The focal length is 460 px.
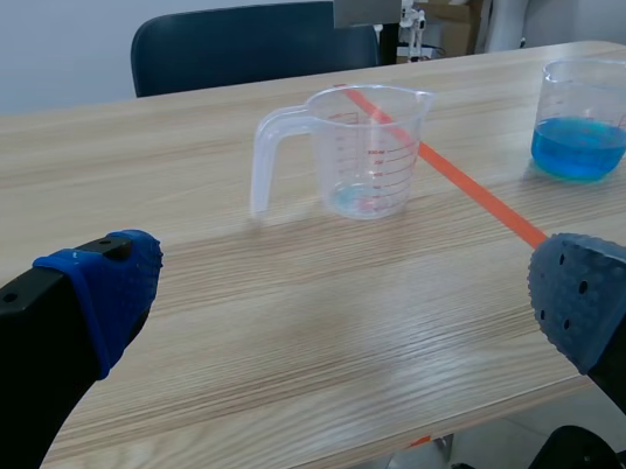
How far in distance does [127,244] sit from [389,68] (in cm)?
72.8

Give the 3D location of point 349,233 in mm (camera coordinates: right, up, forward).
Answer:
(29, 0, 364)

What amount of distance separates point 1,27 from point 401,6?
33.86 inches

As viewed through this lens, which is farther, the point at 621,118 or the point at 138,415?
the point at 621,118

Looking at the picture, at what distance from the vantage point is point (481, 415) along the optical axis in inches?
9.02

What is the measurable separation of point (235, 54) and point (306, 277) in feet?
1.973

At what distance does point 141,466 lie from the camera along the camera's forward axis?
207 millimetres

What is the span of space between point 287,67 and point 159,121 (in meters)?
0.323

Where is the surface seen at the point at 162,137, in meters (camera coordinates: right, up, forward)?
(-0.177, 0.115, 0.542)

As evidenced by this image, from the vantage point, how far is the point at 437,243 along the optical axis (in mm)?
351

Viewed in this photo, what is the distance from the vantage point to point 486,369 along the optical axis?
0.823ft

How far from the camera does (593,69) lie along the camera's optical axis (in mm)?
432

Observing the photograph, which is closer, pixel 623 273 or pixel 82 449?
pixel 623 273

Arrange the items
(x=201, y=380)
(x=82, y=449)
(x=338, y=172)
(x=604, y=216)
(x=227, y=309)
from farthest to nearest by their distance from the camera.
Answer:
(x=604, y=216) → (x=338, y=172) → (x=227, y=309) → (x=201, y=380) → (x=82, y=449)

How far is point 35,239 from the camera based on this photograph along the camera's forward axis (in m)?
0.368

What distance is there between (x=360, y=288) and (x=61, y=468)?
197 millimetres

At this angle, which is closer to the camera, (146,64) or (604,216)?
(604,216)

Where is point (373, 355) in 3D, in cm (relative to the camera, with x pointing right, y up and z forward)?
(3.4, -6.9, 26.1)

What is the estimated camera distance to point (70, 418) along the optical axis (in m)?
0.228

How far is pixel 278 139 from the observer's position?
1.143ft

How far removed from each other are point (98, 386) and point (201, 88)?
2.091 feet

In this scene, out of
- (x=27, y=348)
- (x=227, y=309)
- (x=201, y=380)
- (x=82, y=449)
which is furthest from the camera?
(x=227, y=309)

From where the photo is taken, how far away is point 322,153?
1.132 ft
